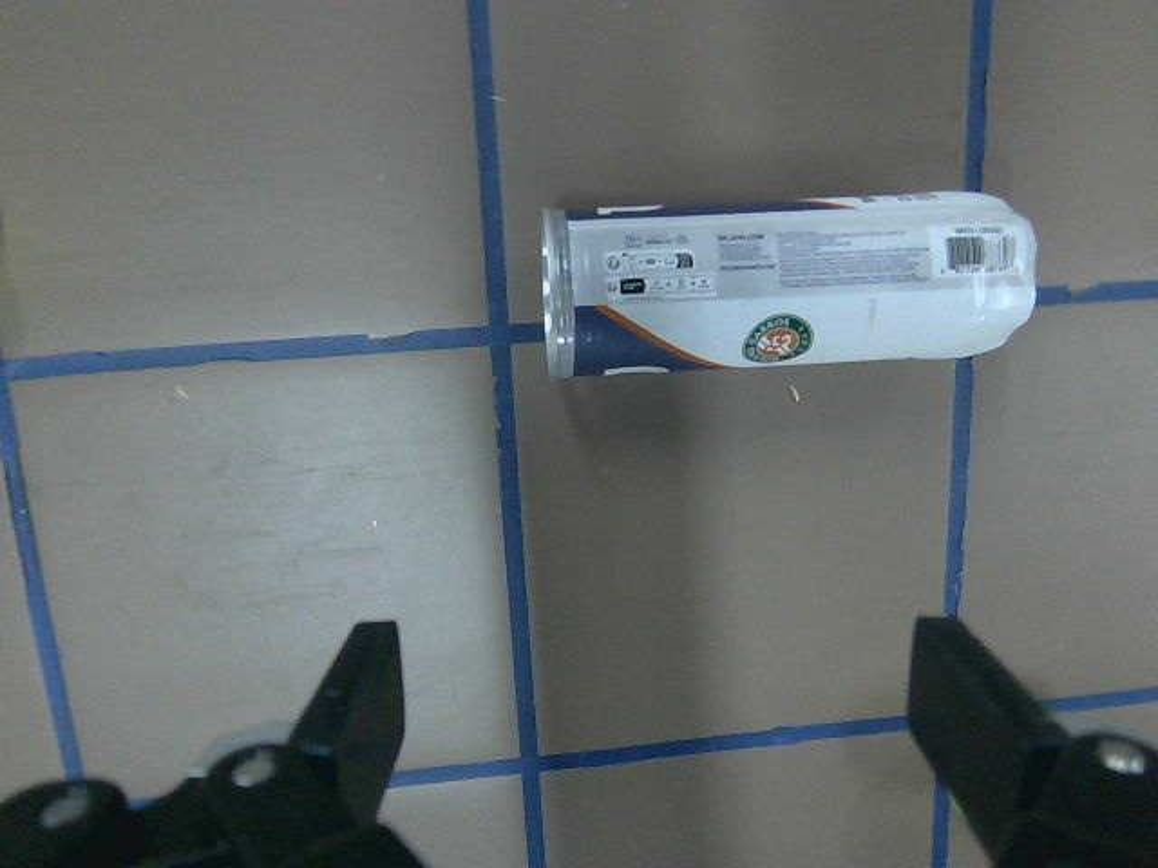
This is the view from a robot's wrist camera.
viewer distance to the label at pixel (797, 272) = 0.315 meters.
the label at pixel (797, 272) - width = 0.021 meters.
